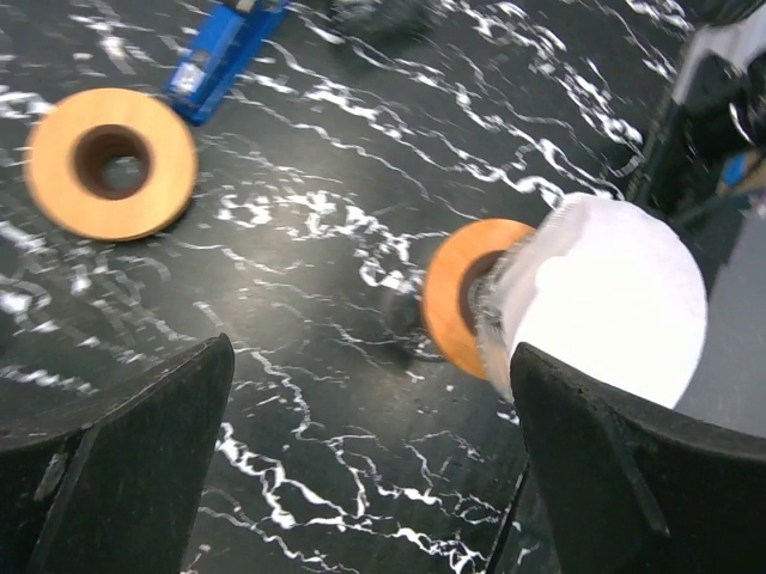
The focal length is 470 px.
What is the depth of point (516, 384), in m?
0.141
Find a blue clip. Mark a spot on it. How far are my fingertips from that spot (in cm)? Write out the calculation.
Where the fingertips would meet: at (368, 349), depth: about 14.9 cm
Blue clip: at (230, 38), depth: about 37.2 cm
Forward = object depth - fingertip depth = 37.2 - 14.9 = 22.3 cm
Right of the fingertips: about -11.3 cm
Down from the fingertips: about -22.0 cm
Straight-line distance = sqrt(forward^2 + right^2 + down^2) = sqrt(22.3^2 + (-11.3)^2 + (-22.0)^2) = 33.3 cm
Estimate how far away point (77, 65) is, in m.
0.386
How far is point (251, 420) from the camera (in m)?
0.386
